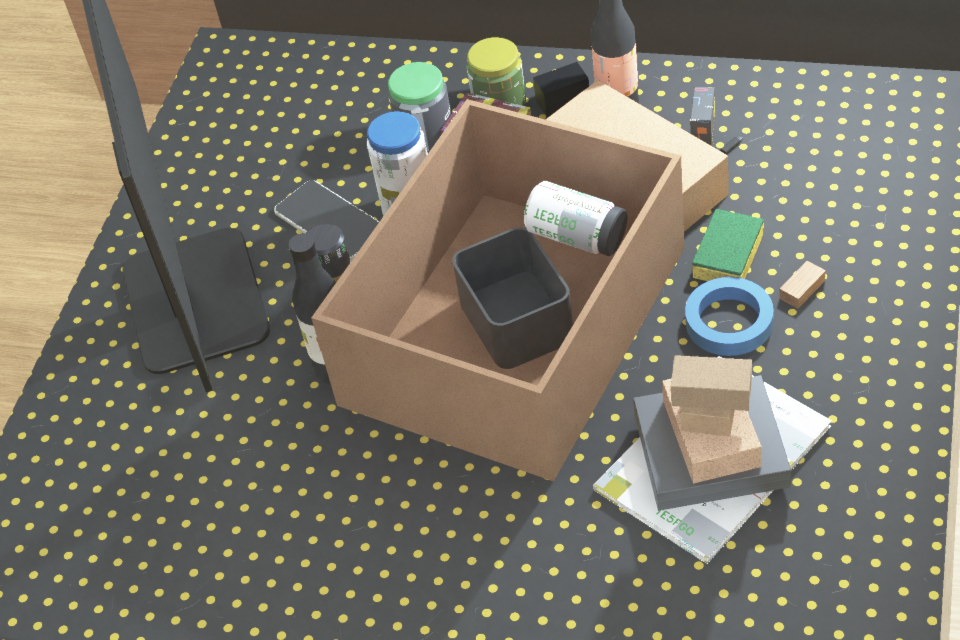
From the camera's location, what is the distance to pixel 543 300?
2182 millimetres

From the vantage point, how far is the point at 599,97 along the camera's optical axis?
7.605 feet

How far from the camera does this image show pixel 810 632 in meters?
1.838

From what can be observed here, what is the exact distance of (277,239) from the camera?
231.7 cm

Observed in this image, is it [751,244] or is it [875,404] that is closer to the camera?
[875,404]

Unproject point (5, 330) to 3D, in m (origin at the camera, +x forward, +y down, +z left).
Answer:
(3.196, 0.020, 0.895)

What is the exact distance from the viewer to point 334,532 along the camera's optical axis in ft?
6.543

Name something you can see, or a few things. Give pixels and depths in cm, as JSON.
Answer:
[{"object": "jar", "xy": [421, 97], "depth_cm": 231.1}, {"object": "box", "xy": [711, 383], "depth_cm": 187.2}]

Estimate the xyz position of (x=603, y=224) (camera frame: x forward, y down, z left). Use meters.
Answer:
(2.083, -0.117, -0.152)

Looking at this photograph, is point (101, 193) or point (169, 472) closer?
point (169, 472)

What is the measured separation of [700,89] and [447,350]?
19.91 inches

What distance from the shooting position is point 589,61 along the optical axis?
247.9 centimetres

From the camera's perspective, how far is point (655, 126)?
2.269 m

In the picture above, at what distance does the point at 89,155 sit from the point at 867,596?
2.139 meters

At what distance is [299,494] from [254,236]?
44.5 centimetres

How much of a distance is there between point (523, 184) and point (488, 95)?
183 millimetres

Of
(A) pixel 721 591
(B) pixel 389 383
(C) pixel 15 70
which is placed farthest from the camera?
(C) pixel 15 70

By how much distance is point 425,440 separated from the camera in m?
2.066
